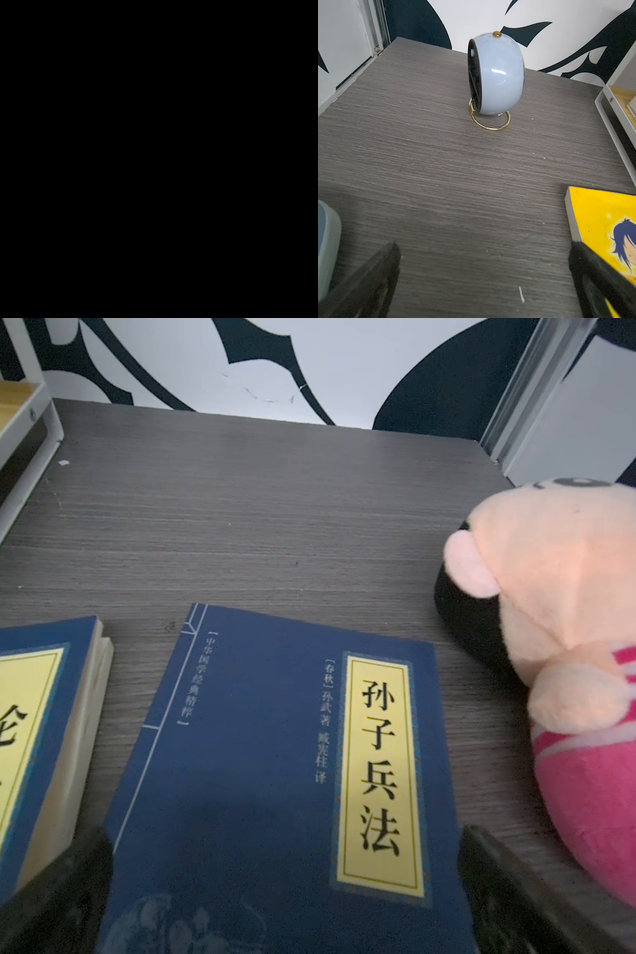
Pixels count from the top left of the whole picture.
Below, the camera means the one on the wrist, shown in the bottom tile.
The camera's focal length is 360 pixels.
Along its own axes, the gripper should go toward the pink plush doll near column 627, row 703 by 0.118 m right and 0.014 m up.
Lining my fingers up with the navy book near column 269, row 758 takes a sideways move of 0.006 m left.
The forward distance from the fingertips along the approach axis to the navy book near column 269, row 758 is 0.047 m.
